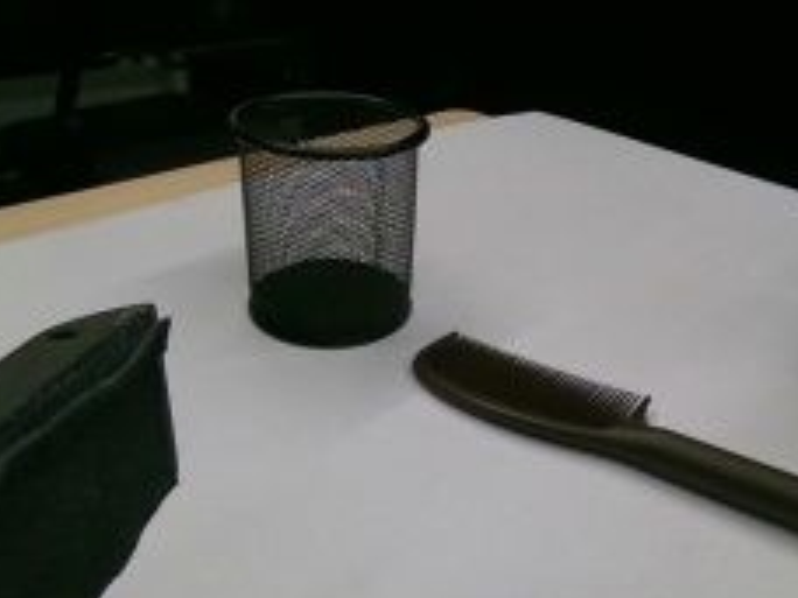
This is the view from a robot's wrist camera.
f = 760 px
Suppose the image were accidentally flipped horizontally. Would the cup then show up to the right or left of the comb?
right
Imagine looking back at the camera from the far side of the scene. Would the cup be on your right or left compared to the comb?
right
With y growing downward, would a filter keeping objects whose y is greater than the y of the cup keep the comb?
yes
Scanning upward from the bottom edge of the image, which of the comb or the cup do you hit first?
the comb
